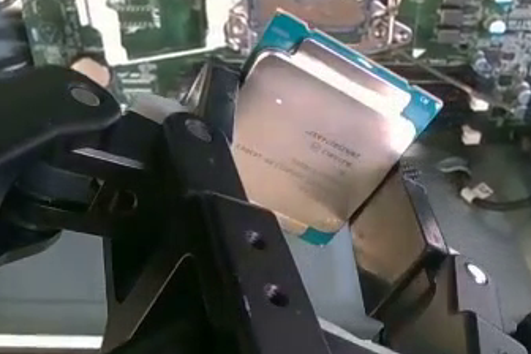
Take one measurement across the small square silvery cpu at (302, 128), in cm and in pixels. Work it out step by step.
Physical size: about 4.0 cm
Opposite edges: (241, 92), (383, 177)
Size in the image = sqrt((383 - 241)^2 + (177 - 92)^2) = 165 px
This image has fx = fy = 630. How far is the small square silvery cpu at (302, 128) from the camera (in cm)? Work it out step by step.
Distance = focal length * physical size / size in the image = 630 * 4.0 / 165 = 15.3 cm
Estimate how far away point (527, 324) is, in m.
0.12
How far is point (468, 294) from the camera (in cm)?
11.1
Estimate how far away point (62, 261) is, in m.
0.26
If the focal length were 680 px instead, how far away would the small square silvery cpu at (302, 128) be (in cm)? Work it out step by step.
Distance = focal length * physical size / size in the image = 680 * 4.0 / 165 = 16.5 cm
